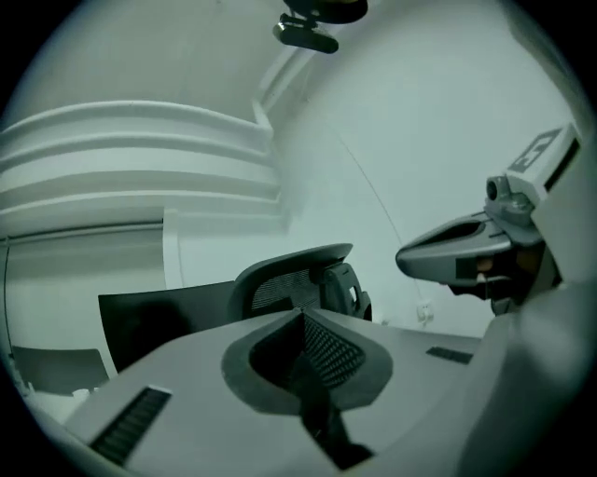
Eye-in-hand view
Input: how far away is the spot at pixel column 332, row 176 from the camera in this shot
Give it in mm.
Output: around 1090 mm
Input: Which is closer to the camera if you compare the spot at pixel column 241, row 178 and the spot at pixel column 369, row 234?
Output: the spot at pixel column 369, row 234
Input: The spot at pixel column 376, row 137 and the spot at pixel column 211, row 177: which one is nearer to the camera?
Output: the spot at pixel column 376, row 137
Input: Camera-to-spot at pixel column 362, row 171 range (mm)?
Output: around 917 mm
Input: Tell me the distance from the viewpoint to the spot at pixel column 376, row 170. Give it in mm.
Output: around 847 mm
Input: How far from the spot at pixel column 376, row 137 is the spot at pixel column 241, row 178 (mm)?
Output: around 1118 mm
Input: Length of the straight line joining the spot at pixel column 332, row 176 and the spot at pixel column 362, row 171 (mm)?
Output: around 254 mm
